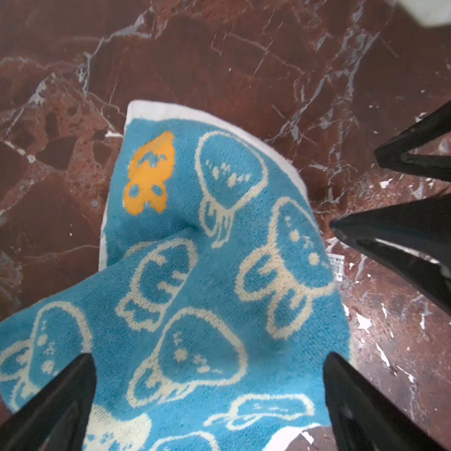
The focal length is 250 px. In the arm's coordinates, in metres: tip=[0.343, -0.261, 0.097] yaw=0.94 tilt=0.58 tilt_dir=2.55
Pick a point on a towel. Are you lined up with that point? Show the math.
Towel: at (201, 292)
Going straight down, the gripper lands at: (208, 345)
Offset right in the image: about -0.004 m
Offset up in the image: about 0.022 m
Image right, in the arm's axes = (cos(yaw), sin(yaw)) = (cos(0.94), sin(0.94)) = (0.590, 0.808)
Image up, in the arm's axes = (-sin(yaw), cos(yaw)) = (-0.808, 0.590)
Move = offset right * image right + offset up * image up = -0.004 * (0.590, 0.808) + 0.022 * (-0.808, 0.590) = (-0.020, 0.010) m
Target = tip + move = (0.343, -0.261) + (-0.020, 0.010) = (0.323, -0.251) m
Length of the move = sqrt((-0.020)^2 + 0.010^2) = 0.022 m
Lined up (within 0.02 m)? 0.022 >= 0.02, so no
